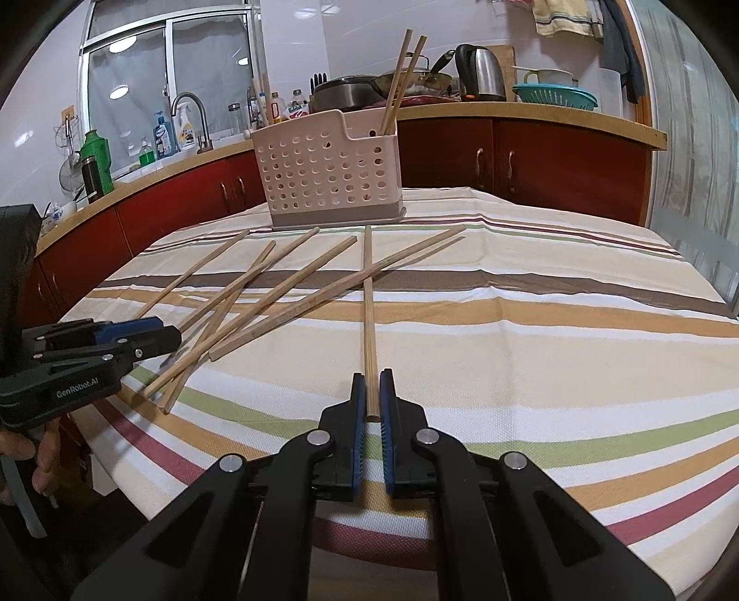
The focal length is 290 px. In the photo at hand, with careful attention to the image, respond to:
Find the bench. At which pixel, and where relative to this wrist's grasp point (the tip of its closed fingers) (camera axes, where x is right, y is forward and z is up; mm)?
(531, 324), offset (96, 22, 29)

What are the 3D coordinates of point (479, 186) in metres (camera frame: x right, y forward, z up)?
(0.274, 0.630, 0.318)

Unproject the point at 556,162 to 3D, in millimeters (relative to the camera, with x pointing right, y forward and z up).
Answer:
(408, 458, 328)

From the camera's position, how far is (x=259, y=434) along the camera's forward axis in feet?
0.384

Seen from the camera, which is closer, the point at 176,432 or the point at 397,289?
the point at 176,432

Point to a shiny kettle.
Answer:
(481, 74)

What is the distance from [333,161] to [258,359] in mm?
247

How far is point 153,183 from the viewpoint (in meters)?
0.605

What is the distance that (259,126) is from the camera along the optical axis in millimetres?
1143

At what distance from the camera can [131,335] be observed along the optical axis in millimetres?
129

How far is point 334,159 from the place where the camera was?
11.56 inches

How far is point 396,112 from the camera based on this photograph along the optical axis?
0.815ft

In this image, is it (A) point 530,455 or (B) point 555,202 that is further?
(B) point 555,202

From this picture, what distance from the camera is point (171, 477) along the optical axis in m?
0.094

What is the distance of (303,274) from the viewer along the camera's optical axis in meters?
0.235

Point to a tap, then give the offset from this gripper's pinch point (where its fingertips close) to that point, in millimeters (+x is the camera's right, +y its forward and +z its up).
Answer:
(206, 132), offset (-775, 843, 882)

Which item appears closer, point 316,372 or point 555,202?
point 316,372

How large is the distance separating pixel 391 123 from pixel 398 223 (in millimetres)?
120

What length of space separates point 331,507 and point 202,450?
0.233 ft

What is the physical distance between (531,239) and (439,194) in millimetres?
248
